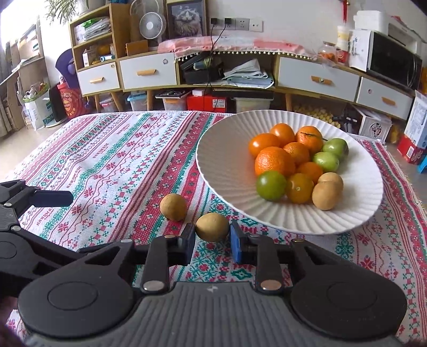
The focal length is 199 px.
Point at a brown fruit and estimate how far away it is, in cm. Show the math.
Pixel: (212, 227)
Opposite edges: (212, 212), (212, 242)
Span in pixels = 242 − 212 = 30 px
Actual span ≈ 2.1 cm
Depth = focal length × actual span ÷ span in pixels = 199 × 2.1 ÷ 30 = 13.9 cm
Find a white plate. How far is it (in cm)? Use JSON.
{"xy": [227, 171], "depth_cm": 20.1}
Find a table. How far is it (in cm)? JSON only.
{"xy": [112, 166], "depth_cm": 25.5}
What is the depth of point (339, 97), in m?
0.87
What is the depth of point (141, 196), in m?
0.20
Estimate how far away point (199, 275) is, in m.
0.15
